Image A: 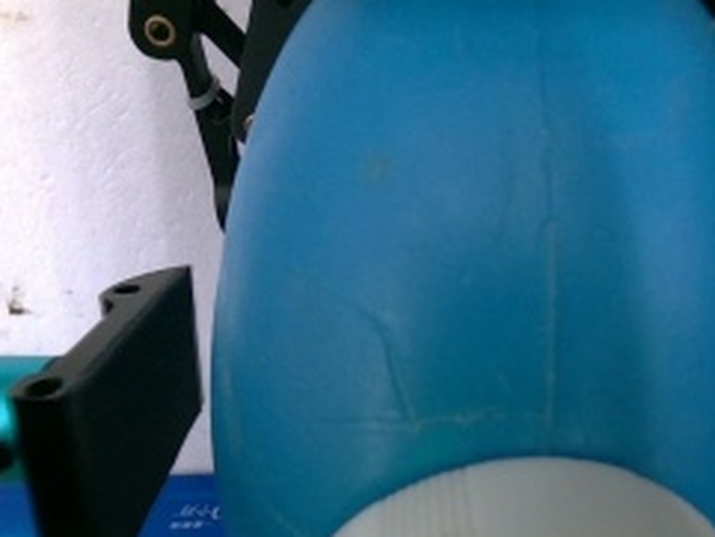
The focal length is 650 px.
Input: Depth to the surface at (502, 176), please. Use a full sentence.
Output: The surface at (502, 176) appears at a camera distance of 6.0 cm.
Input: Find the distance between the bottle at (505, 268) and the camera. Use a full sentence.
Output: Measured from the camera, the bottle at (505, 268) is 6.0 cm away.
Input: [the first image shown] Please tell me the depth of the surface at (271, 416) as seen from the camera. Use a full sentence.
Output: From the lens, the surface at (271, 416) is about 6.5 cm away.
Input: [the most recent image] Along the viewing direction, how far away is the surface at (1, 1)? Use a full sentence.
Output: The estimated depth of the surface at (1, 1) from the camera is 24.1 cm.
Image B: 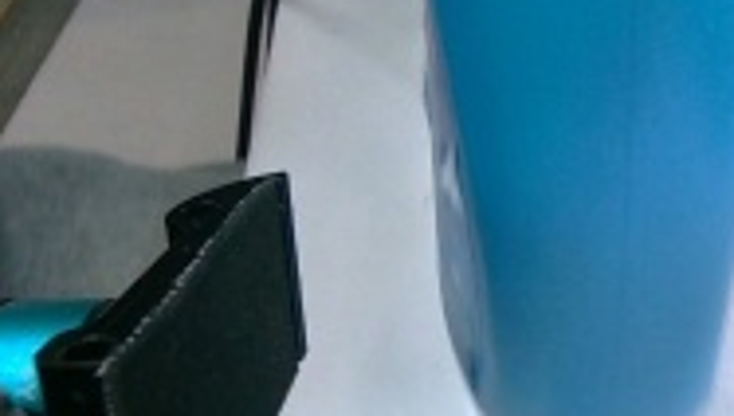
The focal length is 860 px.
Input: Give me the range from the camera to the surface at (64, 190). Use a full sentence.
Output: From the viewpoint of this photo, the surface at (64, 190) is 39.2 cm away.
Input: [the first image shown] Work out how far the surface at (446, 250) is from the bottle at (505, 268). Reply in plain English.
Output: Straight-line distance, the surface at (446, 250) to the bottle at (505, 268): 0.6 cm.
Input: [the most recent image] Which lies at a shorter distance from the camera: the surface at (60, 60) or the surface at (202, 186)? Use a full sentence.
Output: Checking the surface at (60, 60) against the surface at (202, 186), the one with less depth is the surface at (202, 186).
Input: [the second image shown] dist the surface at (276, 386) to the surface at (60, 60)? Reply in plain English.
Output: Straight-line distance, the surface at (276, 386) to the surface at (60, 60): 176.3 cm.
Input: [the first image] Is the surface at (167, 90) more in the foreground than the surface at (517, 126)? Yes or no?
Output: No.
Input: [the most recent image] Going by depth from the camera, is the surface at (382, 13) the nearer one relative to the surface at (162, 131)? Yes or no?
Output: Yes.
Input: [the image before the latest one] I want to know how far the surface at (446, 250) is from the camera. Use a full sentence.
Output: The z-distance from the camera to the surface at (446, 250) is 6.0 cm.
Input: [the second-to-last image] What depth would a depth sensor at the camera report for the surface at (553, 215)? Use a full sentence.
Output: Measured from the camera, the surface at (553, 215) is 6.0 cm away.
